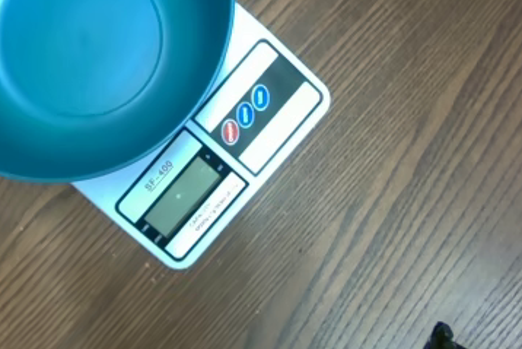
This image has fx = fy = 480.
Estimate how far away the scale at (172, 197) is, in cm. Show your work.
Physical span: about 15.1 cm
Edges: (127, 231), (290, 53)
Apparent span = sqrt((290 - 127)^2 + (231 - 53)^2) = 241 px
Distance from the camera = focal length * physical span / apparent span = 480 * 15.1 / 241 = 30.1 cm
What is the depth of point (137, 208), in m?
0.297
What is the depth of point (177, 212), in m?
0.299
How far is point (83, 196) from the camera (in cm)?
31.6
